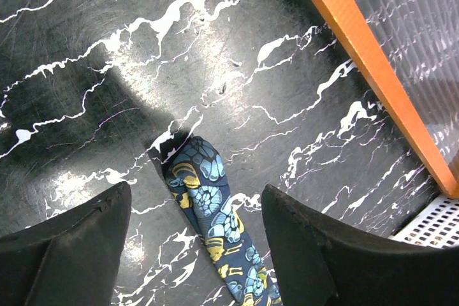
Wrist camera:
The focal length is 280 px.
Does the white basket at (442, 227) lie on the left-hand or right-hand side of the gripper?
Right.
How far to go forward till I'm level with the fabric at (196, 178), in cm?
1.4 cm.
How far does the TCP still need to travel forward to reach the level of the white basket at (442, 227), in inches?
3.4 in.
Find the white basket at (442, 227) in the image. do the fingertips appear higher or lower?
Higher.
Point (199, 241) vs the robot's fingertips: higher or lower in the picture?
Lower.
